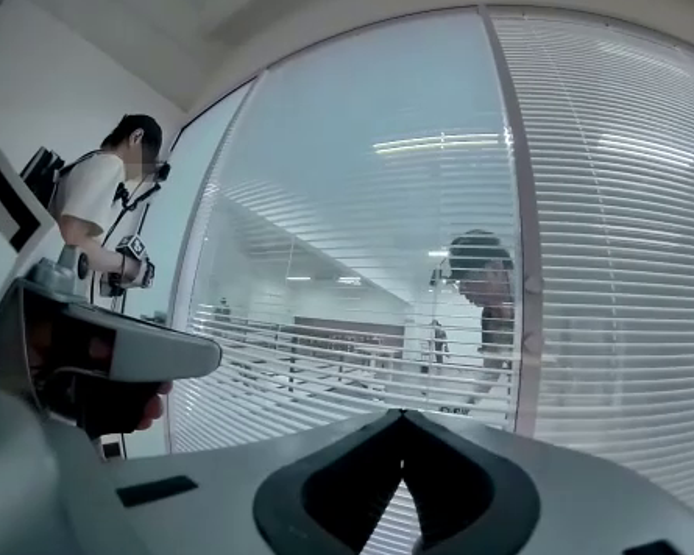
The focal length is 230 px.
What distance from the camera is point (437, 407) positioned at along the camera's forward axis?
1.130 feet

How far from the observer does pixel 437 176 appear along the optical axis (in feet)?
1.455

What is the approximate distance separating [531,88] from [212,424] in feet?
4.029

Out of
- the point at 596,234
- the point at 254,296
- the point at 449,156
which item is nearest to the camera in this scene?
the point at 596,234

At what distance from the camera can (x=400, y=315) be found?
42.0 cm

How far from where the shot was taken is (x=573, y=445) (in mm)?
203

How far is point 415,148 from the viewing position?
0.483 metres

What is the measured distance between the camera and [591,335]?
233 mm

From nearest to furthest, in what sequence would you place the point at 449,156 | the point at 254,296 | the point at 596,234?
the point at 596,234, the point at 449,156, the point at 254,296

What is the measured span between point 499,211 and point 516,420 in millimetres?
364

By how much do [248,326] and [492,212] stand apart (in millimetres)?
613

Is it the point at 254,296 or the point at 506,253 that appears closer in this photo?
the point at 506,253

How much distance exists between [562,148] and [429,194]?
0.294m

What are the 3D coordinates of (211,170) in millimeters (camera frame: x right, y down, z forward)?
(-572, -438, 911)

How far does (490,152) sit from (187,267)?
3.205 ft

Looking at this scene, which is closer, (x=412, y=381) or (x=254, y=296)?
(x=412, y=381)

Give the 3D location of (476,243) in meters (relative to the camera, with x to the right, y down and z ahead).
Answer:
(0.228, -0.063, 0.376)

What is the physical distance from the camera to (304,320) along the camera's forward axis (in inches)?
20.38

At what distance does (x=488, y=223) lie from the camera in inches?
14.59

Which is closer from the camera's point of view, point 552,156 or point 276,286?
point 552,156

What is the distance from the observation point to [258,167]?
0.737 meters

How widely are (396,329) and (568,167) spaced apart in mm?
460

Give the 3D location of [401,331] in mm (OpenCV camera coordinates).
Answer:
(97, 98, 411)
